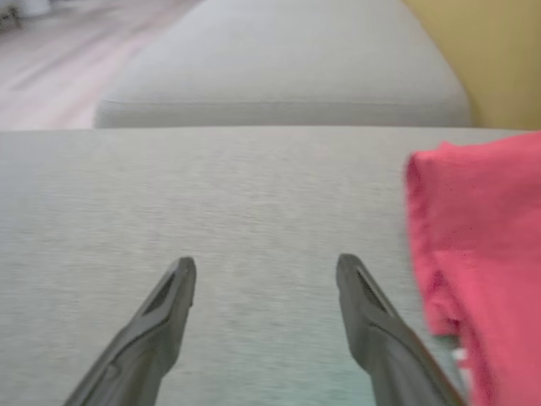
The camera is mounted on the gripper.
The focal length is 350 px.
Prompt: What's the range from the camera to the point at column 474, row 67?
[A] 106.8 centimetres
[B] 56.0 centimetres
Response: B

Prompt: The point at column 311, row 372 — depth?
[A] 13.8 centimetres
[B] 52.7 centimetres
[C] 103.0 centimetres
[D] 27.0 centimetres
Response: A

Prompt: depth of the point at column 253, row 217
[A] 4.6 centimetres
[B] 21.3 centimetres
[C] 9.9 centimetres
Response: B

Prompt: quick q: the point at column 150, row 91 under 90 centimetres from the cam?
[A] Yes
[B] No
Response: A

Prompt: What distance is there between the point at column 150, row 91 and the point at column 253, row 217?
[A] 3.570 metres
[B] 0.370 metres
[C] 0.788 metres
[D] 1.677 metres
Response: B

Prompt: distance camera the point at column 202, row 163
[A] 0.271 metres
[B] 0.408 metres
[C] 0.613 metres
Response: A

